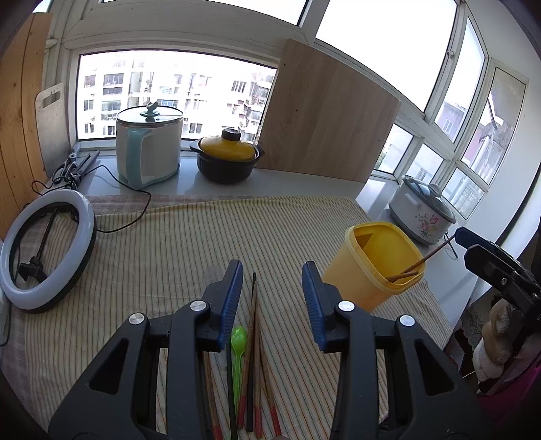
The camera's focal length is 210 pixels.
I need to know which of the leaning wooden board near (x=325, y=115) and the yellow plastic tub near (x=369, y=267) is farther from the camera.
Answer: The leaning wooden board.
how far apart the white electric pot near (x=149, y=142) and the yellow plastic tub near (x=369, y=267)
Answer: 42.7 centimetres.
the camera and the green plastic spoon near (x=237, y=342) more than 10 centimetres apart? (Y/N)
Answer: Y.
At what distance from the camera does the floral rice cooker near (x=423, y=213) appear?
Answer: 54.6 centimetres.
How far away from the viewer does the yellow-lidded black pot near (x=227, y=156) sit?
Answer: 46.6 centimetres.
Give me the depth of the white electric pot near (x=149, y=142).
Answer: 34.4 centimetres.
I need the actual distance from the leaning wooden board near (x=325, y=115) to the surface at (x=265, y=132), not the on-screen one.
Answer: 20.7 centimetres.
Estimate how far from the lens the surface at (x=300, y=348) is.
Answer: 25.3 centimetres.
